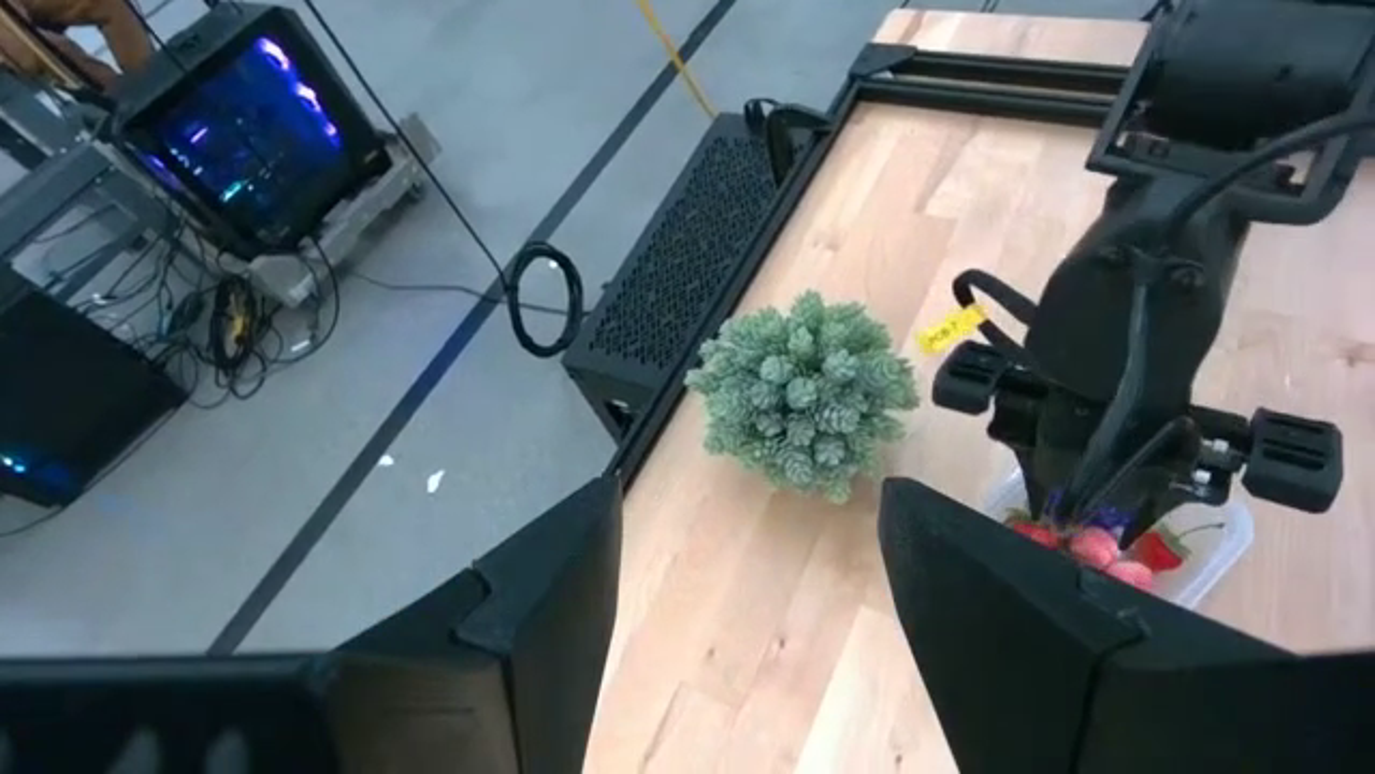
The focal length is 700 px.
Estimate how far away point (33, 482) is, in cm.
190.8
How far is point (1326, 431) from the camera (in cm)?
32.2
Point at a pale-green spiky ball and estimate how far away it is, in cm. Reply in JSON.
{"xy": [804, 379], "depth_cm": 44.3}
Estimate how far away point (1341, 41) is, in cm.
23.8
